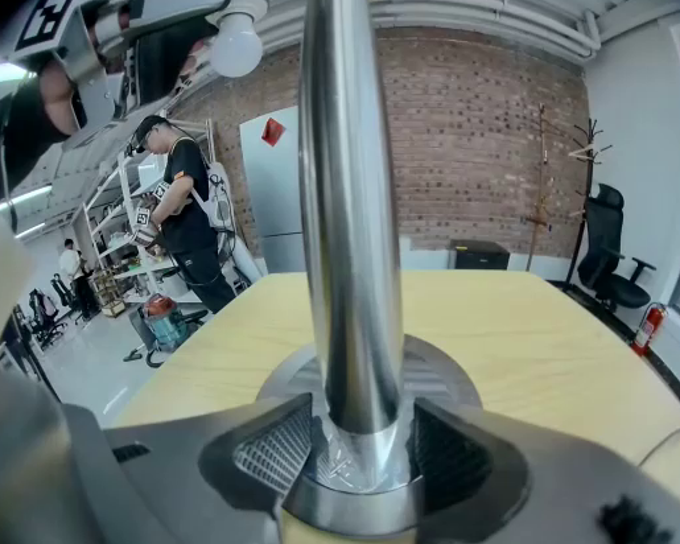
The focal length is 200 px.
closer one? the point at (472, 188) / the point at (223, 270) Should be the point at (223, 270).
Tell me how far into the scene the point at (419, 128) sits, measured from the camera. It's about 145cm away.
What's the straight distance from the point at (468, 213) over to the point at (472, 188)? Estimated: 23cm.
